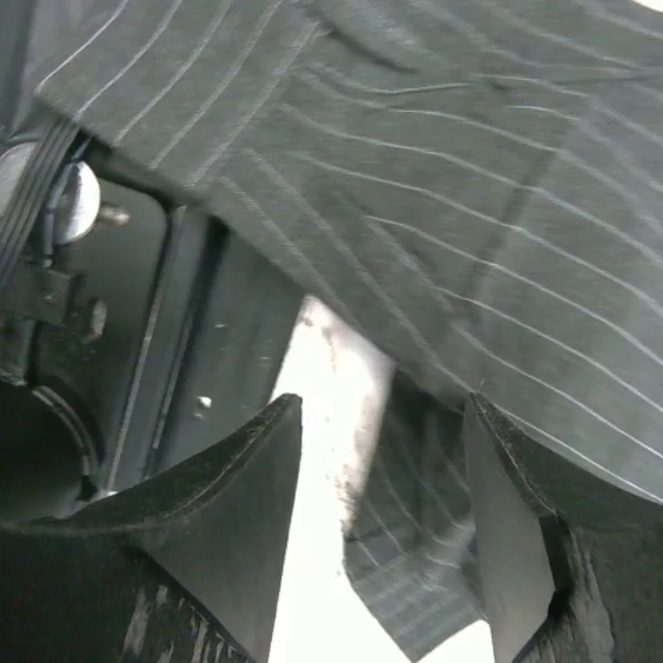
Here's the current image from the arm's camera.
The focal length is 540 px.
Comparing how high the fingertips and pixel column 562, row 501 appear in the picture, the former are higher.
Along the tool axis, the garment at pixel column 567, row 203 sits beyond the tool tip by 0.063 metres.
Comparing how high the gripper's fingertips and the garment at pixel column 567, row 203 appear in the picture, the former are lower.
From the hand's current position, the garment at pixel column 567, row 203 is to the right.
